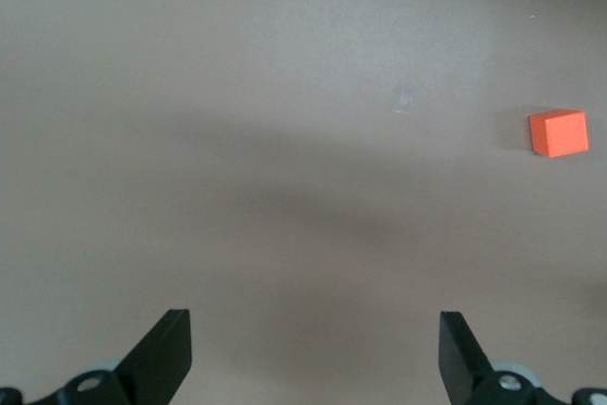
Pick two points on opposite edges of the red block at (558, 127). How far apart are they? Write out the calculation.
Real span: about 5.6 cm
Opposite edges: (556, 111), (562, 155)
Span in pixels = sqrt((562 - 556)^2 + (155 - 111)^2) = 44 px
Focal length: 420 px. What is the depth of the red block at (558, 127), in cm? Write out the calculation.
Distance = focal length * real span / span in pixels = 420 * 5.6 / 44 = 53.5 cm
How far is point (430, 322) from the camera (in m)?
0.610
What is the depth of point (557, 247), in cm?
58.6
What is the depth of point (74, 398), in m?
0.098
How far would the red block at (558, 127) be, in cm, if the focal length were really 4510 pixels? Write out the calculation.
Distance = focal length * real span / span in pixels = 4510 * 5.6 / 44 = 574.0 cm
